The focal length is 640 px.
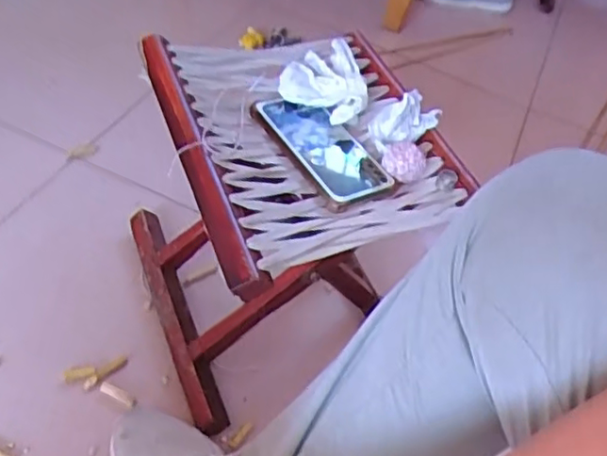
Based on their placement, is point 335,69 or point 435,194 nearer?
point 435,194

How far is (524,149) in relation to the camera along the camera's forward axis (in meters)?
1.270

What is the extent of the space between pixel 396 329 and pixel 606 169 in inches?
6.78

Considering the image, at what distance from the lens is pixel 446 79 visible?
1.317 meters

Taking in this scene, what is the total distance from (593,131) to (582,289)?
1071 millimetres

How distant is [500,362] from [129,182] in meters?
0.702

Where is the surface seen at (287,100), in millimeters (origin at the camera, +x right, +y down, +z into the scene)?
(-16, -134, 671)

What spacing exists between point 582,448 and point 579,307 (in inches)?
3.36

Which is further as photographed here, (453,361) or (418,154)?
(418,154)

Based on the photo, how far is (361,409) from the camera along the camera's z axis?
459 mm

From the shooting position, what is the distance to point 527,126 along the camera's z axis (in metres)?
1.250

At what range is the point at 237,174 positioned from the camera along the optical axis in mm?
572

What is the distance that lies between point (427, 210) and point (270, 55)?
24.6cm

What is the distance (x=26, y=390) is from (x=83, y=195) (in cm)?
33.3

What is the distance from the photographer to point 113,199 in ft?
3.141

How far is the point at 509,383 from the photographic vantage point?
379mm

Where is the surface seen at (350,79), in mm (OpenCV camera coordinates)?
(49, -155, 671)

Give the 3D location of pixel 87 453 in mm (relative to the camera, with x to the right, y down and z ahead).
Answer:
(-226, 236, 670)

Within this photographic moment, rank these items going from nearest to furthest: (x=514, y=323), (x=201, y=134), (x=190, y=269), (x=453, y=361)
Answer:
(x=514, y=323)
(x=453, y=361)
(x=201, y=134)
(x=190, y=269)

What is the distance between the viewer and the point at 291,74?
66.5 centimetres

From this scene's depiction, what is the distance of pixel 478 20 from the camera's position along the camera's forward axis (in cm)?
168.7

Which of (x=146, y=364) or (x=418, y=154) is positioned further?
(x=146, y=364)

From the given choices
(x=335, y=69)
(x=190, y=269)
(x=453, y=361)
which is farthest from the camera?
(x=190, y=269)
